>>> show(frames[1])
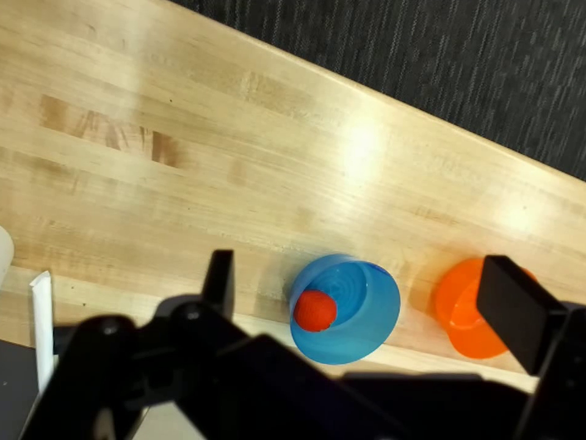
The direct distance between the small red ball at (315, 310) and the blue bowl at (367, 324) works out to 8.5 cm.
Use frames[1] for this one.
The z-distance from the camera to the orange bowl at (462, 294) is 51.4 cm.
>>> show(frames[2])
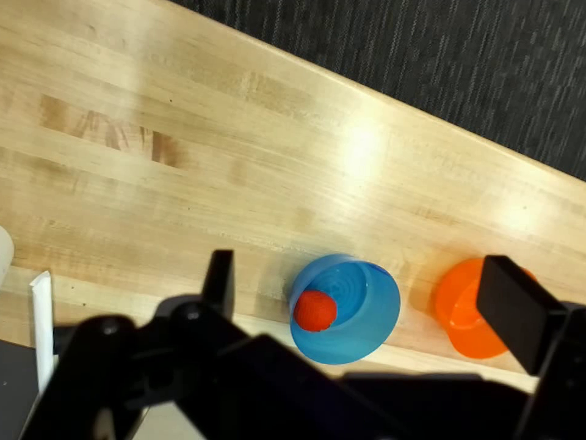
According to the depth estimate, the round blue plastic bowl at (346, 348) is 49.1 cm from the camera.
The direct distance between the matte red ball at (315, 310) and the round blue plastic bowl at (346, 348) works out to 7.4 cm.
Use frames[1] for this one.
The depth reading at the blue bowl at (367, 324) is 50.3 cm.
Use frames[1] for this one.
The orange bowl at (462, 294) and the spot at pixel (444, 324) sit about 4.5 cm from each other.
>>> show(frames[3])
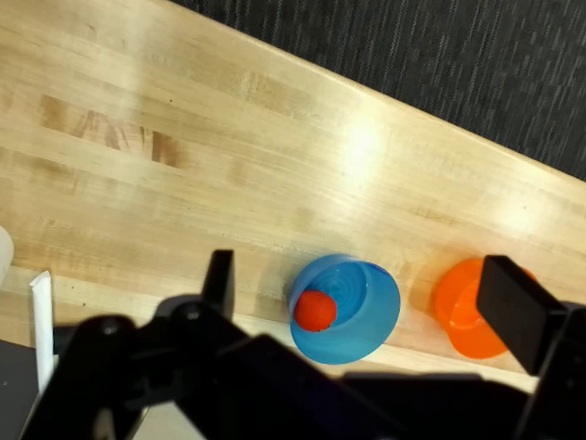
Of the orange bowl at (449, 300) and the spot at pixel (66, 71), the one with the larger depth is the orange bowl at (449, 300).
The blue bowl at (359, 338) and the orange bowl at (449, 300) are 11.7 cm apart.
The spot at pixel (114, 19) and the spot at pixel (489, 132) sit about 162.8 cm from each other.
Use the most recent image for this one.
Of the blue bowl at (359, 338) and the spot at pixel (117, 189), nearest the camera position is the spot at pixel (117, 189).
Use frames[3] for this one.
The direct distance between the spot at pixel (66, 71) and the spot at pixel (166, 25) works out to 8.9 cm.
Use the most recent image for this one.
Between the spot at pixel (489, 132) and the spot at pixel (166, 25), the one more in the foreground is the spot at pixel (166, 25).
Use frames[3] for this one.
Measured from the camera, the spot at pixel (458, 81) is 161.0 cm away.
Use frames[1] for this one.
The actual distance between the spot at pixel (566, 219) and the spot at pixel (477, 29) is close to 124.0 cm.
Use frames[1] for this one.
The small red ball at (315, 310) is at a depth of 44.9 cm.
